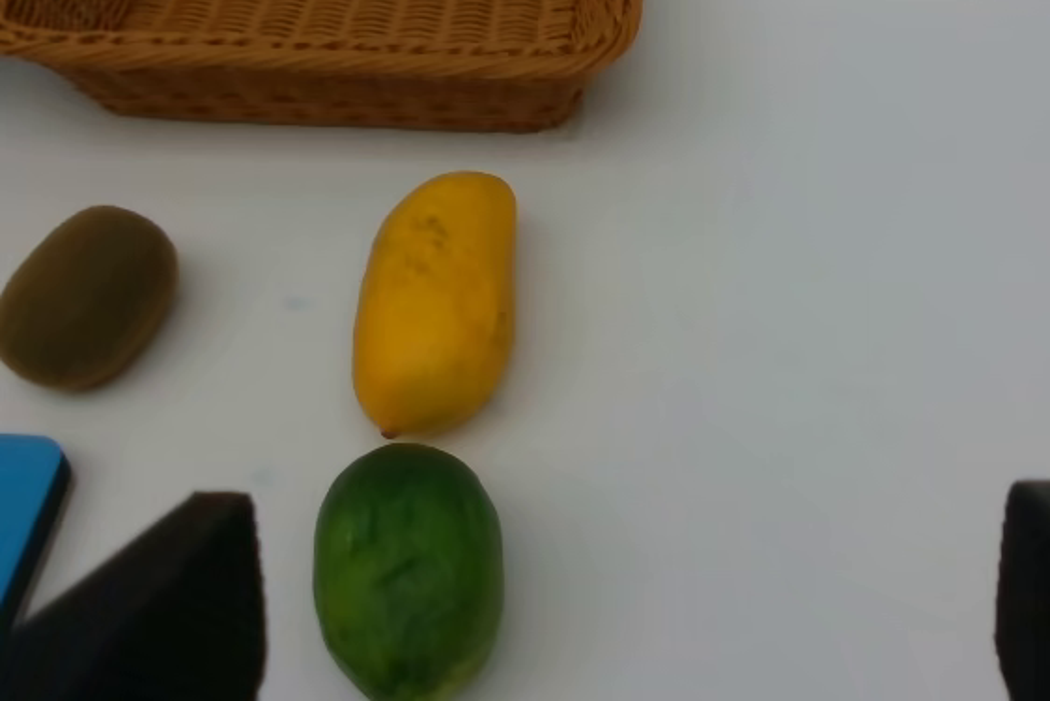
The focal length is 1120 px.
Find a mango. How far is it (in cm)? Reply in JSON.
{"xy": [434, 298], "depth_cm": 40.6}
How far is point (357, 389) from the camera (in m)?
0.41
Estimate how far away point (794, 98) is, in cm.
54.7
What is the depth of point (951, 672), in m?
0.37
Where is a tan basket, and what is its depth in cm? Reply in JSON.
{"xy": [320, 85], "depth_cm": 48.8}
